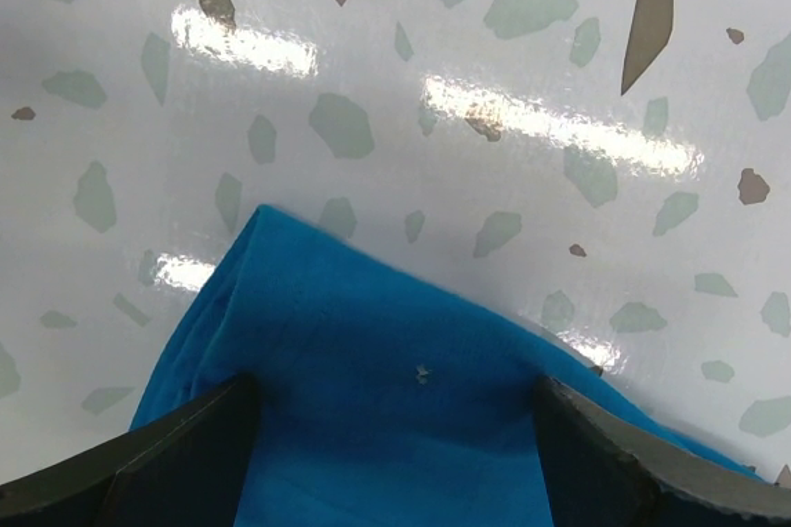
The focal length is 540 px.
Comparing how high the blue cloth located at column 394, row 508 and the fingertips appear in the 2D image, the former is lower.
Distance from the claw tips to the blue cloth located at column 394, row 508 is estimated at 4.2cm.
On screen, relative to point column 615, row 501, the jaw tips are higher.
